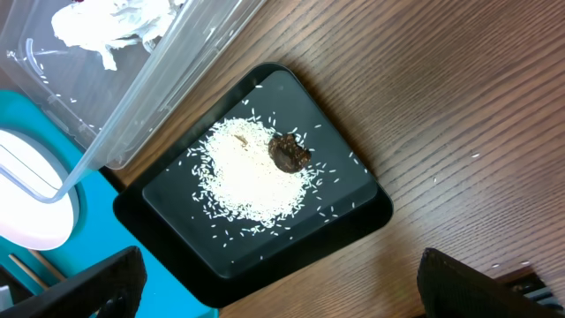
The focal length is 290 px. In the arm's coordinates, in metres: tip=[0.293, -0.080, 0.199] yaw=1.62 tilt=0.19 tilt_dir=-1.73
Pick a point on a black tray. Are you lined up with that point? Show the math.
Black tray: pixel (222, 273)
Where the gripper would land: (320, 115)
Offset right in the picture ≈ -0.118 m
Offset up in the picture ≈ -0.222 m
Picture right, in the arm's axes = (cos(yaw), sin(yaw)) = (cos(1.62), sin(1.62)) = (-0.049, 0.999)
Picture up, in the arm's axes = (-sin(yaw), cos(yaw)) = (-0.999, -0.049)
Move = offset right × picture right + offset up × picture up = -0.118 × (-0.049, 0.999) + (-0.222) × (-0.999, -0.049) = (0.228, -0.107) m
New position = tip + move = (0.293, -0.080) + (0.228, -0.107) = (0.521, -0.187) m
Length of the move = √(0.228² + (-0.107)²) = 0.252 m
Lined up (within 0.02 m)? 0.252 ≥ 0.02, so no
